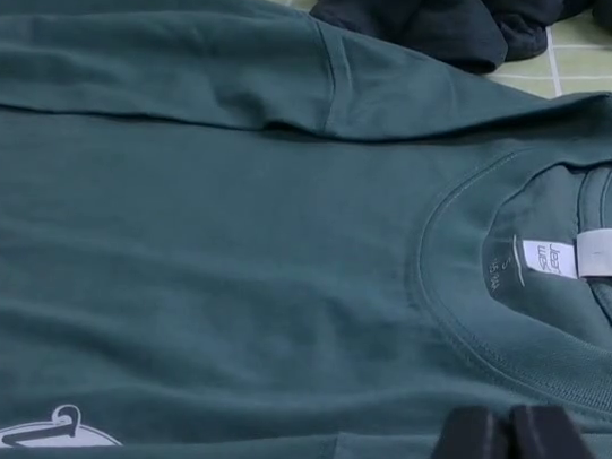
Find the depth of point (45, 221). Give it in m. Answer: 0.420 m.
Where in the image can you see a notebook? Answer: I can't spot any notebook.
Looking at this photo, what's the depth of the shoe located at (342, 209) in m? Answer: No shoe in view, so I can't say.
